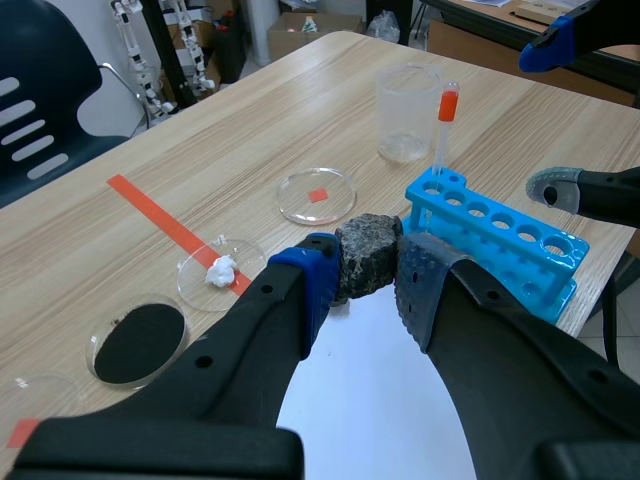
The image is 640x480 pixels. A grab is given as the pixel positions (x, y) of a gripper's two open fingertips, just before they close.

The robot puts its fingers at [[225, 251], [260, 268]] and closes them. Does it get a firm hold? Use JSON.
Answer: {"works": false, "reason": "slips"}

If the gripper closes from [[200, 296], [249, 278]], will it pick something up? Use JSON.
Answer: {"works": false, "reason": "slips"}

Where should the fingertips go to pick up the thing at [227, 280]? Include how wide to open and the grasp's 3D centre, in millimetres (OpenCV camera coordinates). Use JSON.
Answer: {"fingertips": [[223, 249], [223, 302]], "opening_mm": 67, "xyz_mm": [-100, 27, 394]}

